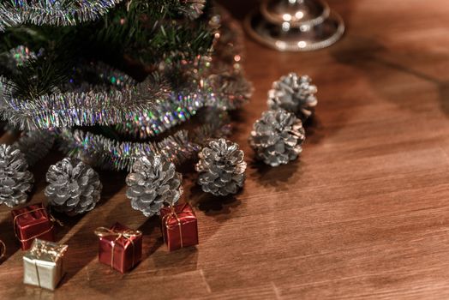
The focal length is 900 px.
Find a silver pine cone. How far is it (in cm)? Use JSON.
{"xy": [153, 184], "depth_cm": 71.4}
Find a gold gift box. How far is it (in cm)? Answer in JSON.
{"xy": [44, 264], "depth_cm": 67.1}
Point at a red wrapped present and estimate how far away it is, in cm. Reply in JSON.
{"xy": [119, 247], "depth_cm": 68.4}
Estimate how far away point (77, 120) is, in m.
0.725
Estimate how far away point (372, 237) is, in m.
0.721
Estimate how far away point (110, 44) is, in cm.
79.9
